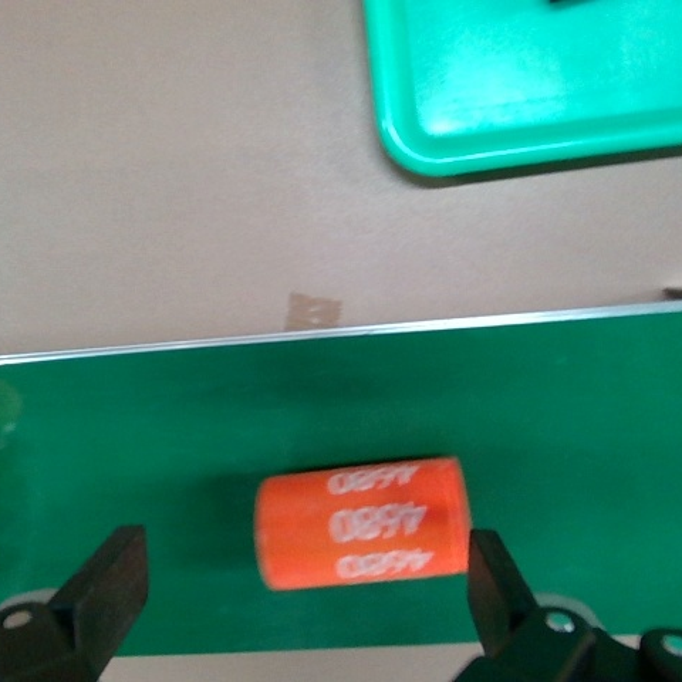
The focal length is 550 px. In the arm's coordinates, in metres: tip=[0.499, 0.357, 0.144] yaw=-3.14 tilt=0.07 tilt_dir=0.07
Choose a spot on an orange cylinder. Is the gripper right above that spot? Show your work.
Orange cylinder: at (363, 524)
Going straight down, the gripper lands at: (328, 481)
Error right in the image ≈ 0.013 m
Error up in the image ≈ -0.012 m
Image right, in the arm's axes = (cos(yaw), sin(yaw)) = (cos(-3.14), sin(-3.14)) = (-1.000, -0.002)
Image up, in the arm's axes = (-sin(yaw), cos(yaw)) = (0.002, -1.000)
Move = error right · image right + error up · image up = 0.013 · (-1.000, -0.002) + (-0.012) · (0.002, -1.000) = (-0.013, 0.012) m
Goal = tip + move = (0.499, 0.357) + (-0.013, 0.012) = (0.486, 0.369) m
Length of the move = √((-0.013)² + 0.012²) = 0.018 m
Lined up (within 0.02 m)? 0.018 < 0.02, so yes
